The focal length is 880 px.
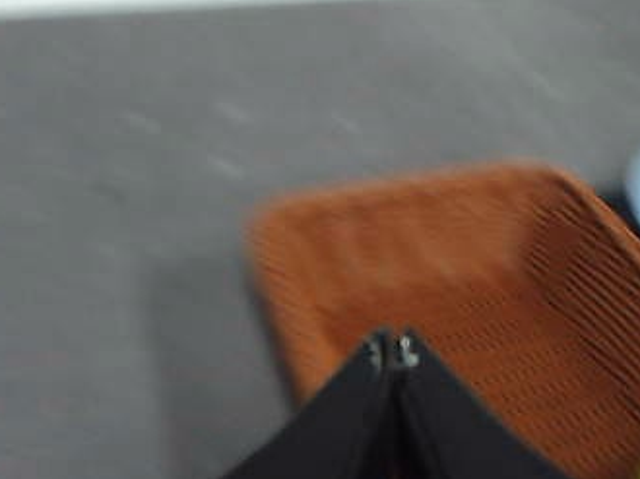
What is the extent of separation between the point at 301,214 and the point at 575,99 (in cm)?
32.3

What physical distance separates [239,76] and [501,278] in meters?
0.304

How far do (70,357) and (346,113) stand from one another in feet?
0.956

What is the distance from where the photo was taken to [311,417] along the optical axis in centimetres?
10.2

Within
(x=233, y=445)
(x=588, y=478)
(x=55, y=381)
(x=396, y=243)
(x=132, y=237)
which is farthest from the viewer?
(x=132, y=237)

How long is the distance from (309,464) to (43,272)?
457 mm

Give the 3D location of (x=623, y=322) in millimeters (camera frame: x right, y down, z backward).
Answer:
(154, 43, -440)

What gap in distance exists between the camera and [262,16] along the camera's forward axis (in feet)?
2.605

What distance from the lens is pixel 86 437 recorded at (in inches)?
16.93

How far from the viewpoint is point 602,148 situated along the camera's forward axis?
632mm

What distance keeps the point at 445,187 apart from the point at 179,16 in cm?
39.9

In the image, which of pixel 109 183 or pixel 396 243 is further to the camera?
pixel 109 183

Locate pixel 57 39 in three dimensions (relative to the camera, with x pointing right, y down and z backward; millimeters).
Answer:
(-218, -167, -745)

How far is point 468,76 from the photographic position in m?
0.714

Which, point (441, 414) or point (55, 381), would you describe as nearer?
point (441, 414)

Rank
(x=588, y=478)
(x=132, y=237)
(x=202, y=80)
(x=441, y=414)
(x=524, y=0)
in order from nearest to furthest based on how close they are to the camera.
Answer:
1. (x=441, y=414)
2. (x=588, y=478)
3. (x=132, y=237)
4. (x=202, y=80)
5. (x=524, y=0)

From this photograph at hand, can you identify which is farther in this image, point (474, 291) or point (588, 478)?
point (474, 291)

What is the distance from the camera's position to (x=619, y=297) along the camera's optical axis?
1.459ft

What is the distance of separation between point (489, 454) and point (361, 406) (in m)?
0.019

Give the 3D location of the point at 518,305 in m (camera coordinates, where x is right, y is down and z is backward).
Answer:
(0.111, 0.037, -0.489)

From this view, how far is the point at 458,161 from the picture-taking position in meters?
0.616

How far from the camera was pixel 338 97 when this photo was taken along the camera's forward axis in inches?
26.98

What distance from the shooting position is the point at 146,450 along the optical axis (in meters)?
0.423
